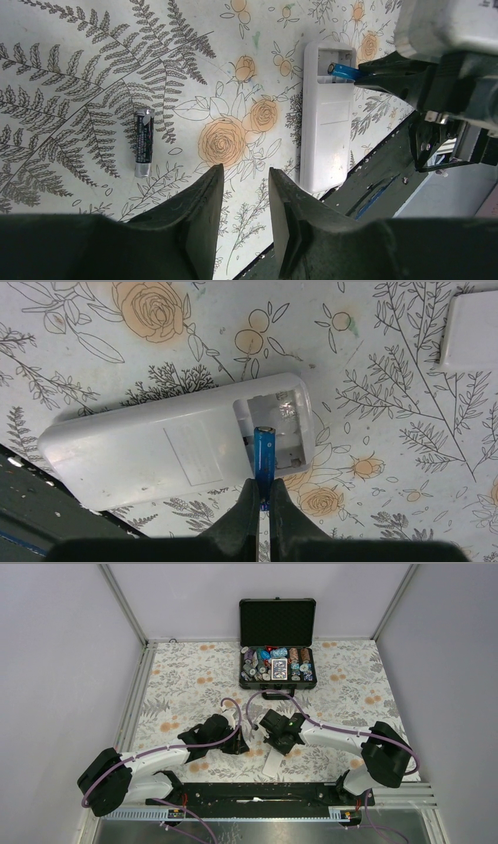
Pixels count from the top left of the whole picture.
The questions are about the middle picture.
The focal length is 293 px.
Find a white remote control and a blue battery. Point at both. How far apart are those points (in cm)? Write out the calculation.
White remote control: at (153, 452), depth: about 14.2 cm
Blue battery: at (264, 452), depth: about 13.7 cm
Offset in the image plane: about 5.4 cm
Depth offset = 14.2 - 13.7 = 0.5 cm
Straight-line distance = sqrt(offset in the image plane^2 + depth offset^2) = sqrt(5.4^2 + 0.5^2) = 5.4 cm
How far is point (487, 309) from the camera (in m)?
0.126
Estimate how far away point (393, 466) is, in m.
0.182
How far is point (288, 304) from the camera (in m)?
0.124
